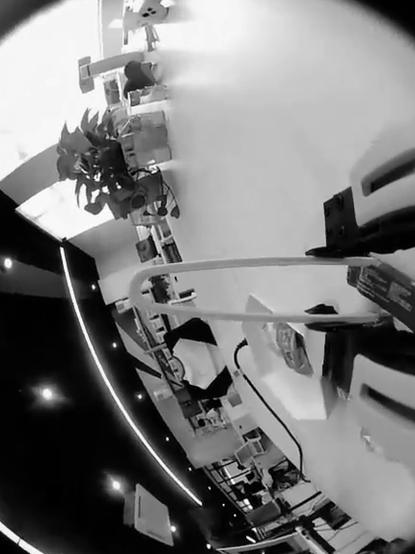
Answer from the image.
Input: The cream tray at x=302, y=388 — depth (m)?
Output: 0.25 metres.
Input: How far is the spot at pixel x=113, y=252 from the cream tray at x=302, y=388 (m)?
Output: 5.22 metres.
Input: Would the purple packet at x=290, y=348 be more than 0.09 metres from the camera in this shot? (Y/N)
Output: Y.
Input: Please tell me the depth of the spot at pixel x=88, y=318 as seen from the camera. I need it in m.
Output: 3.84 metres.
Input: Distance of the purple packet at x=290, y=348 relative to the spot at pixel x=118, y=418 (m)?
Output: 4.18 metres.
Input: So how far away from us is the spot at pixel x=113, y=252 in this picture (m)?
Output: 4.75 metres.
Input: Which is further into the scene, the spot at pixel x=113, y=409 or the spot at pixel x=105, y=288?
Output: The spot at pixel x=105, y=288.
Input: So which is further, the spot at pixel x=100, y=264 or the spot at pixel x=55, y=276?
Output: The spot at pixel x=100, y=264.
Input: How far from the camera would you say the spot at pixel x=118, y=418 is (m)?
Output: 2.94 metres.
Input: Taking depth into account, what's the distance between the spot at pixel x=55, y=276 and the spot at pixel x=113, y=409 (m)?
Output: 2.72 metres.
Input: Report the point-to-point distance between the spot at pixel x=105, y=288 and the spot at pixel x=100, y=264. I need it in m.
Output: 0.66 metres.
